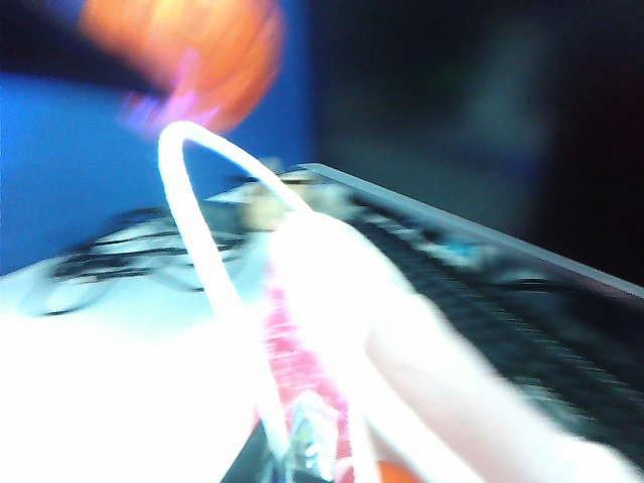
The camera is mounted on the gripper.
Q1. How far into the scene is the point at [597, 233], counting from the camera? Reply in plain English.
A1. From the viewpoint of this photo, the point at [597, 233] is 0.337 m away.

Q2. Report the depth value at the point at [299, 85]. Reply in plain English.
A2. The scene depth at the point at [299, 85] is 0.765 m.

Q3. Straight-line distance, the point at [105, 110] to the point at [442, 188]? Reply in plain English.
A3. The 3D distance between the point at [105, 110] and the point at [442, 188] comes to 0.442 m.

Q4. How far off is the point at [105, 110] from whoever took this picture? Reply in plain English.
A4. The camera sees the point at [105, 110] at a depth of 0.587 m.

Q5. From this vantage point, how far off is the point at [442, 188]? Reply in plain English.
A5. The point at [442, 188] appears at a camera distance of 0.411 m.

